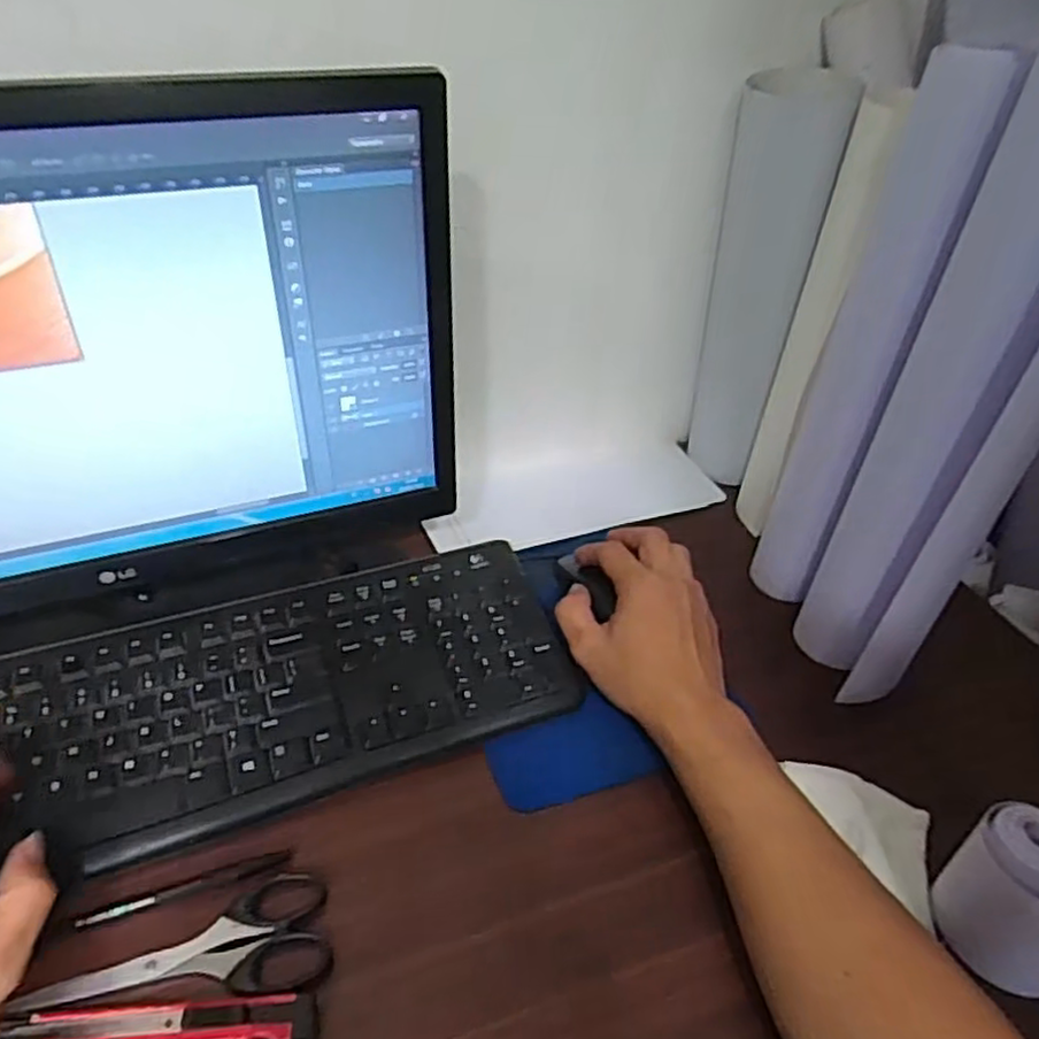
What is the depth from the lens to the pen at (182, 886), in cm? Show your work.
Edge pixels: (71, 926), (291, 852)
True size across the line of sight ≈ 12.5 cm
Size in pixels = sqrt((291 - 71)^2 + (926 - 852)^2) = 232 px
Focal length ≈ 770 px
Distance from the camera = focal length * true size / size in pixels = 770 * 12.5 / 232 = 41.5 cm
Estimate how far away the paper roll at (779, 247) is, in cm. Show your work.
Edge pixels: (810, 65), (689, 456)
True size across the line of sight ≈ 32.9 cm
Size in pixels = sqrt((810 - 689)^2 + (456 - 65)^2) = 409 px
Distance from the camera = focal length * true size / size in pixels = 770 * 32.9 / 409 = 61.9 cm
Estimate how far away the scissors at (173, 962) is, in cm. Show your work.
Edge pixels: (6, 1014), (307, 872)
True size across the line of sight ≈ 16.7 cm
Size in pixels = sqrt((307 - 6)^2 + (1014 - 872)^2) = 333 px
Distance from the camera = focal length * true size / size in pixels = 770 * 16.7 / 333 = 38.6 cm
